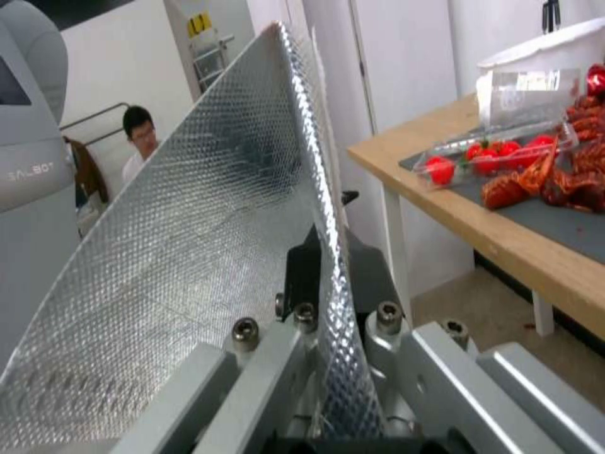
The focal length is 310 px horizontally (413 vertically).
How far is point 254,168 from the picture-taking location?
17.0 centimetres

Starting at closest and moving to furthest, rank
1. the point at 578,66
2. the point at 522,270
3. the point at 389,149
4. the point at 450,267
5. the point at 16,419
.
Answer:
the point at 16,419 → the point at 522,270 → the point at 578,66 → the point at 389,149 → the point at 450,267

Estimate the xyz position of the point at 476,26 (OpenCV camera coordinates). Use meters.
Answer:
(0.666, -0.584, 1.165)

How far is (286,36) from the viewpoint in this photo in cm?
14.3

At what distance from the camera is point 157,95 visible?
2909 millimetres

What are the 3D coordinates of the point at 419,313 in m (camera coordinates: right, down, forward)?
(0.547, 0.301, 1.437)

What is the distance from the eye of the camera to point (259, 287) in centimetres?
17.8

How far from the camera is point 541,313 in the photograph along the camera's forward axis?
109.4 cm

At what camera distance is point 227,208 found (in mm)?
172

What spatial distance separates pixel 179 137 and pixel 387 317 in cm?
11.9

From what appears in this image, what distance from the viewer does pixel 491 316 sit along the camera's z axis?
126.2 centimetres

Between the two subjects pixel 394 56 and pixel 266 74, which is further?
pixel 394 56

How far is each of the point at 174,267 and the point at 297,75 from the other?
0.099 metres

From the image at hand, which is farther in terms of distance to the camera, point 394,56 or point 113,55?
point 113,55

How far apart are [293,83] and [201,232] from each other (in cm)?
8.0

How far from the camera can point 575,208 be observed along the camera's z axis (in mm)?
305

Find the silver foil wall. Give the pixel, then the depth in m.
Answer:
(189, 252), 0.168 m

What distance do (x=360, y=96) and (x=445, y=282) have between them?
2.691 ft
